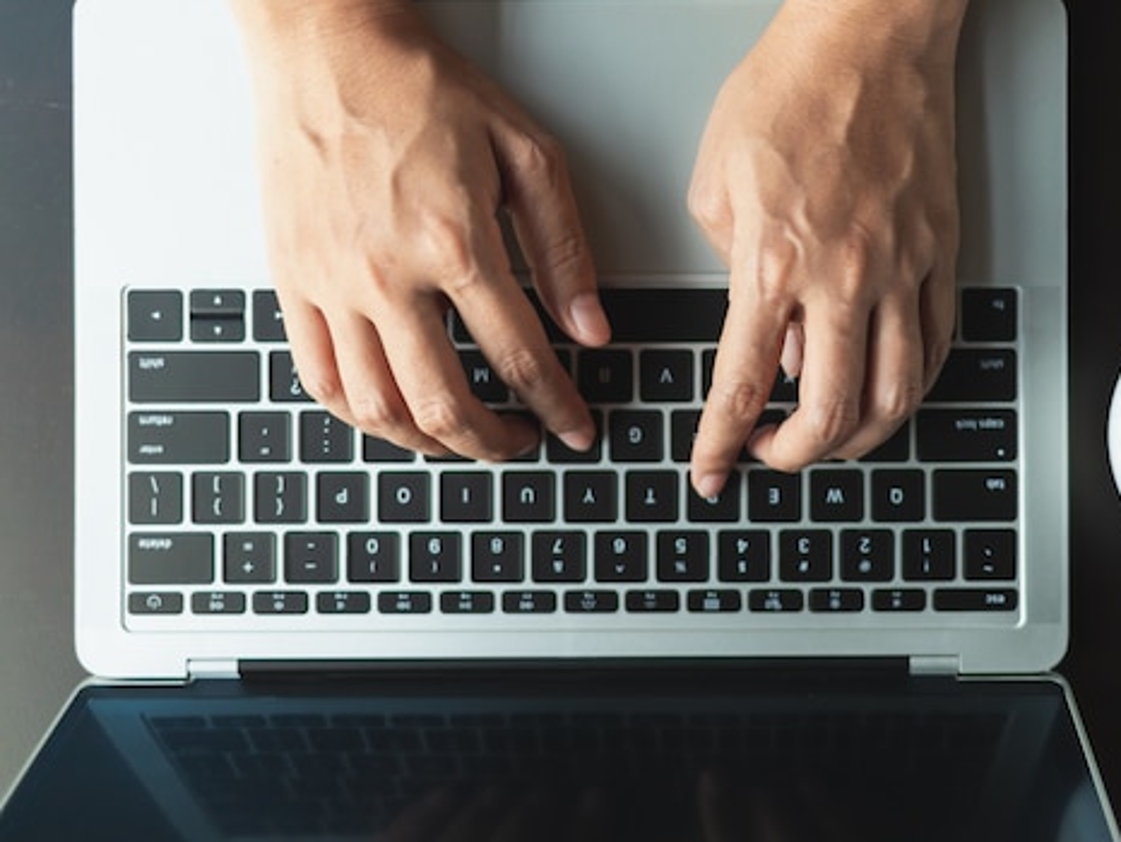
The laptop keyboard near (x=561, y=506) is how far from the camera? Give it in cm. Around 60.5 cm
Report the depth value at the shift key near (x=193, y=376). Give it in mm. Around 601 mm
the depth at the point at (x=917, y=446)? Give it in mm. Around 606 mm
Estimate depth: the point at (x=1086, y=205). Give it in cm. Around 63.1 cm
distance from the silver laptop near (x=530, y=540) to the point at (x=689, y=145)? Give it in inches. Around 5.1 in
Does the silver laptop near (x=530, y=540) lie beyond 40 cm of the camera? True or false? True
